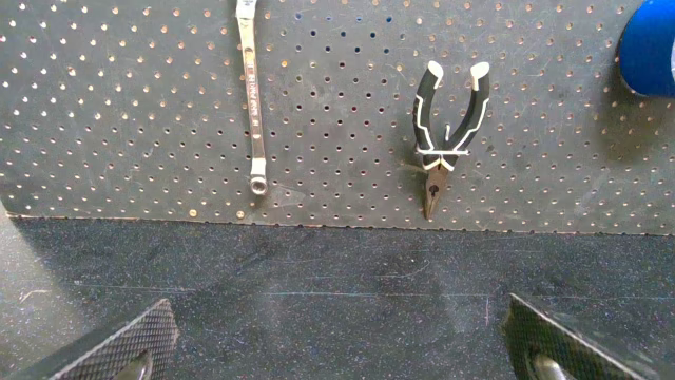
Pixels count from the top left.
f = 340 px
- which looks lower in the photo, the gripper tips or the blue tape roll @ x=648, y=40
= The gripper tips.
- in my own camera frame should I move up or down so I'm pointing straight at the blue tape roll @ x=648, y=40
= up
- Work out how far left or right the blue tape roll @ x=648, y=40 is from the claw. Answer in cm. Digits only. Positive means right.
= 24.8
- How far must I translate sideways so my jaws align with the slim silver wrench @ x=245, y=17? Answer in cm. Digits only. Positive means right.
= -8.2
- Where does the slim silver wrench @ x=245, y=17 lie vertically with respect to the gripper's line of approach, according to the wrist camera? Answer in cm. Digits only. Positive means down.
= -7.7
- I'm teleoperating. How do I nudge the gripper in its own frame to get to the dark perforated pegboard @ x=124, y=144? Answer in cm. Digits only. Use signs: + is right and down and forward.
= [-22.2, 3.6, 24.1]
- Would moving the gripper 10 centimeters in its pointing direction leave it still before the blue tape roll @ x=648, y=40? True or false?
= True.
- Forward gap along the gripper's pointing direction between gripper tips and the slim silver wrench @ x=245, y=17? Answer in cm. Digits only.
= 22.7
